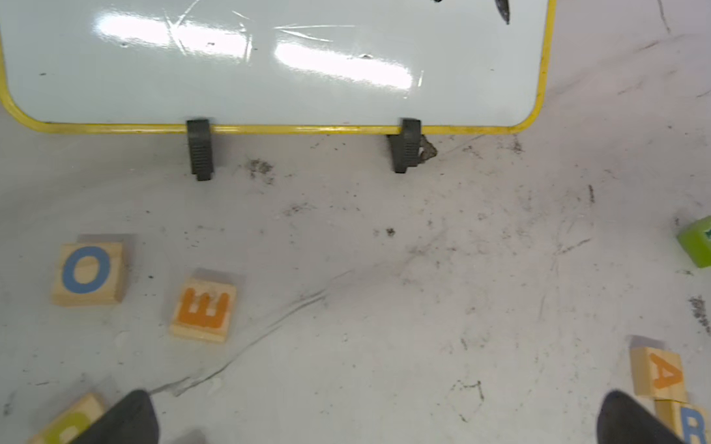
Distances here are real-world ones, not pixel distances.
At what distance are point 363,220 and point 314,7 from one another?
13.6 cm

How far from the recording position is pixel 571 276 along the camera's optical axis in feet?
1.081

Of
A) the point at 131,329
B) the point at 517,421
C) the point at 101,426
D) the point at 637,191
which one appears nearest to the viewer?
the point at 101,426

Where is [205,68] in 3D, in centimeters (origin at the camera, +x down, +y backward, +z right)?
(-8.9, -26.8, -9.1)

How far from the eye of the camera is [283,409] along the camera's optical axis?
26.3 cm

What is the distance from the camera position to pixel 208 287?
10.27 inches

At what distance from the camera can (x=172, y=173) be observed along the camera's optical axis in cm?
29.2

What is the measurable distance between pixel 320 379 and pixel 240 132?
15.1 cm

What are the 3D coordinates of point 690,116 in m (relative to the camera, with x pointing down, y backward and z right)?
(-0.101, -0.418, 0.342)

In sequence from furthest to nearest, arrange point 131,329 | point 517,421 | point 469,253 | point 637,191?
point 637,191, point 469,253, point 517,421, point 131,329

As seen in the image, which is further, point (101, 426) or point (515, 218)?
point (515, 218)

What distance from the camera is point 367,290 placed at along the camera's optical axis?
29.4cm

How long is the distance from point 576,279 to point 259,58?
0.892 feet

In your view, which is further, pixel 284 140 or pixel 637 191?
pixel 637 191

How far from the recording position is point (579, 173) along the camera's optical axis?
1.192 feet

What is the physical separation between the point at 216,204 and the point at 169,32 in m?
0.102

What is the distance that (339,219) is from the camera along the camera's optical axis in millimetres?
305

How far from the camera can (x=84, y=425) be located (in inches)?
9.10

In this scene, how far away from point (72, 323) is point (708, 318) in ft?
1.458

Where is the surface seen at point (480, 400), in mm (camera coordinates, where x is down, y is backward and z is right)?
(104, -287, 80)

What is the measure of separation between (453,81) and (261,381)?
8.59 inches

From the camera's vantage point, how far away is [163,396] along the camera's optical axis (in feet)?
0.833

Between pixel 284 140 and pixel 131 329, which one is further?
pixel 284 140
